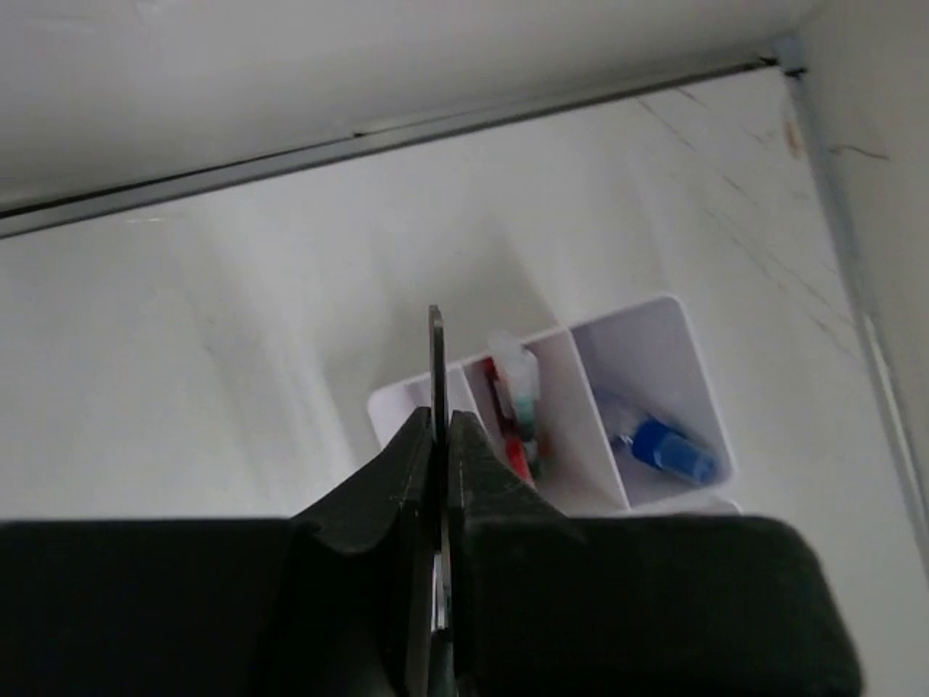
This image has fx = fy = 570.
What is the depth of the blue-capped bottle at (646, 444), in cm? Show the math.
True size ≈ 2.3 cm
Edge pixels: (638, 459), (661, 420)
Size in pixels = sqrt((661 - 638)^2 + (459 - 420)^2) = 45 px
Depth = focal length * true size / size in pixels = 570 * 2.3 / 45 = 29.1 cm
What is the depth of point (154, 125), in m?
0.312
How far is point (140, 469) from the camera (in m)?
0.326
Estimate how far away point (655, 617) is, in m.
0.031
